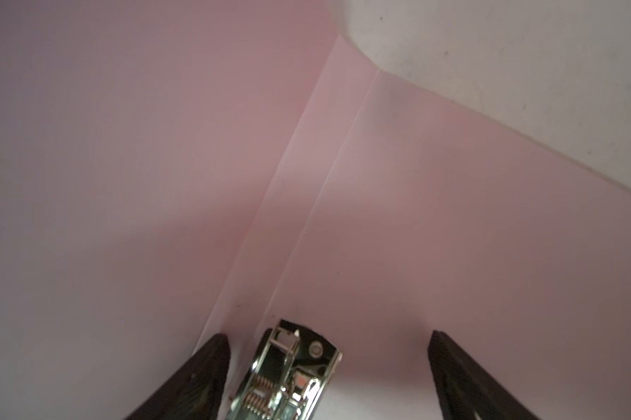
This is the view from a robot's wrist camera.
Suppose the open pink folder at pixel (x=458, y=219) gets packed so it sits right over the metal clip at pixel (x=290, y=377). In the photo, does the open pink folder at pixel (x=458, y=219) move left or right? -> left
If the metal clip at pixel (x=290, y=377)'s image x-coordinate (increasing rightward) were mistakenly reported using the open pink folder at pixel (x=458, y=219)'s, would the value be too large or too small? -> too large
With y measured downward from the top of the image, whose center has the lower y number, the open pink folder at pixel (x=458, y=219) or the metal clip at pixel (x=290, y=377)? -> the open pink folder
